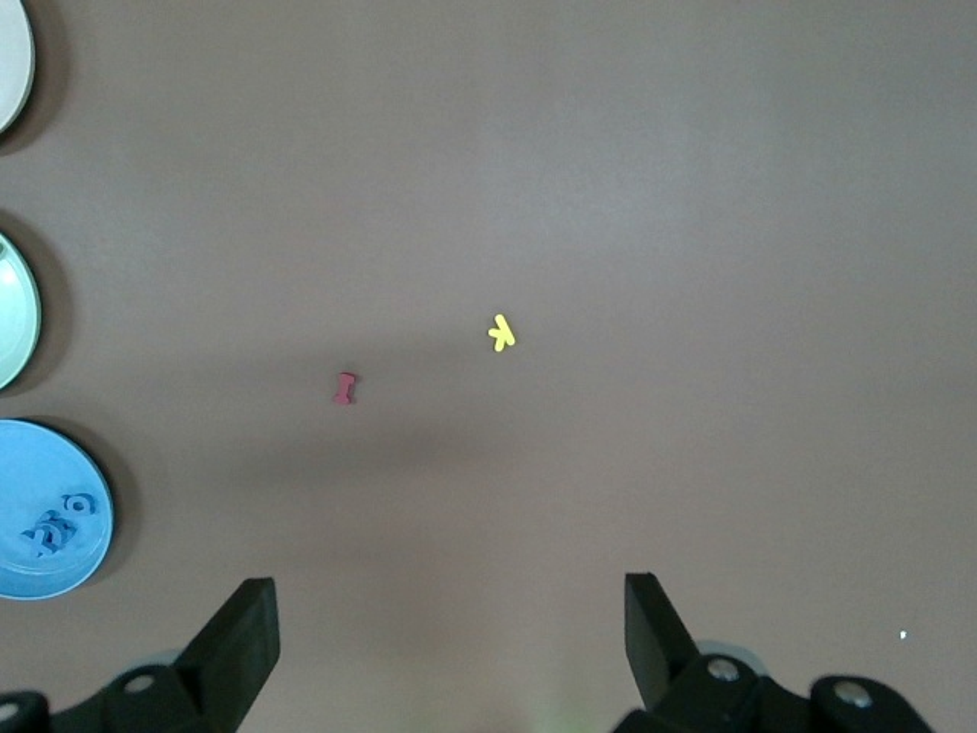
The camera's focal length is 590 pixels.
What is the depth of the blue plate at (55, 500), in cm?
64.1
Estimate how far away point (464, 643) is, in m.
0.656
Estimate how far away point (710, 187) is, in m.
0.567
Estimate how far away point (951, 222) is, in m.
0.570
